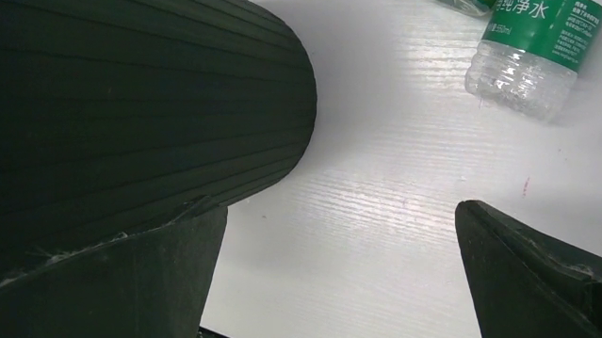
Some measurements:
whats the distance gripper tips -> the green label @ [546, 21] 168 mm
